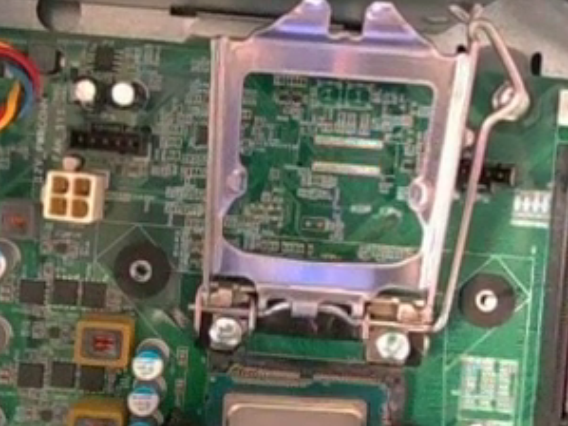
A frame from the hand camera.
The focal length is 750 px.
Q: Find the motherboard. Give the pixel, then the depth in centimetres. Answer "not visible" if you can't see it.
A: (29,257), 16.3cm
